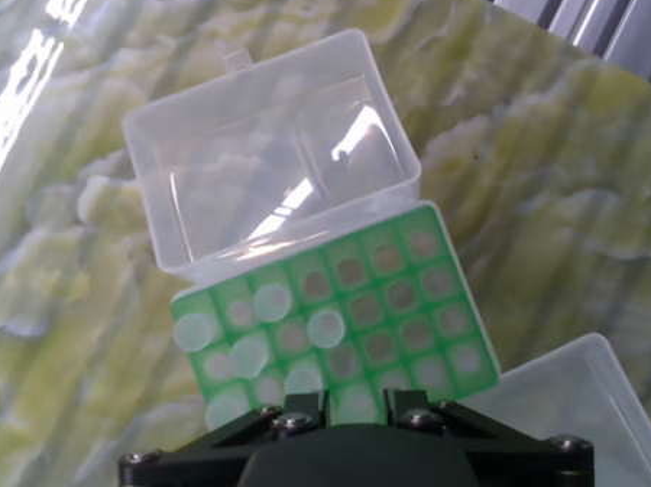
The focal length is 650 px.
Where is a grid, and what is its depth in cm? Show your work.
Pixel: (375, 328)
Endpoints: (203, 391), (468, 291)
Span in pixels = sqrt((468 - 203)^2 + (391 - 291)^2) = 283 px
Real span: about 11.9 cm
Depth = focal length * real span / span in pixels = 650 * 11.9 / 283 = 27.3 cm
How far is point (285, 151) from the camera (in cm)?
41.2
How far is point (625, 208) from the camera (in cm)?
41.5
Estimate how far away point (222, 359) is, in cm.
27.1
